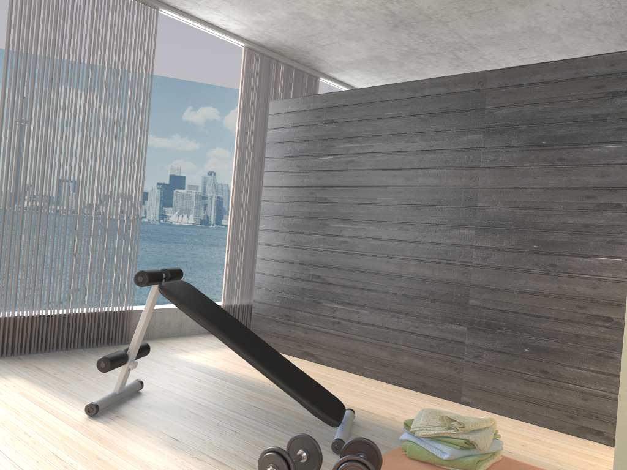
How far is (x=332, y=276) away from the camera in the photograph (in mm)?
4200

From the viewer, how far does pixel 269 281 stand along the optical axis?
4640mm

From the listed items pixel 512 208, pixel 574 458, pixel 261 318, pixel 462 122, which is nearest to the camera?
pixel 574 458

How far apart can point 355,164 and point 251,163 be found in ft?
4.92

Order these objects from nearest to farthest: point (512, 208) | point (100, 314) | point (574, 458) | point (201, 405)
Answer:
point (574, 458) → point (201, 405) → point (512, 208) → point (100, 314)

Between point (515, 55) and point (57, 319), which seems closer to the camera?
point (57, 319)

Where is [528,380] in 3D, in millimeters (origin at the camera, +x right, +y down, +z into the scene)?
(1269, 861, 3201)

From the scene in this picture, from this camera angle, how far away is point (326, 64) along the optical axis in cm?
559

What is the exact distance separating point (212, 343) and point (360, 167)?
1.98m

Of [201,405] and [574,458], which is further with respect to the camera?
[201,405]

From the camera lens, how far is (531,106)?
129 inches

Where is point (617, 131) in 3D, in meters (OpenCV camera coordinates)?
(1.66, -0.57, 2.97)

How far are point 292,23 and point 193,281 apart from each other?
1183 inches

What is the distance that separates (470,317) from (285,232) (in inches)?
68.8

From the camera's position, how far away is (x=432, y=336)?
3.62m

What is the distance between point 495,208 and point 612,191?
662mm

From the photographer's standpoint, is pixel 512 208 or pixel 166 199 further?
pixel 166 199

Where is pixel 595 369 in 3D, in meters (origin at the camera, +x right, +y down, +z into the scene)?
(1.54, 0.74, 2.97)

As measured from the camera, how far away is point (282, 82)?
18.2 ft

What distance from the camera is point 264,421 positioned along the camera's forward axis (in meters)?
2.85

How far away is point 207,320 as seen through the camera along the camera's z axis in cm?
269

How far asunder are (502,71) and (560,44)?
5.08 feet

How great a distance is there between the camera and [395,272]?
3.83 meters
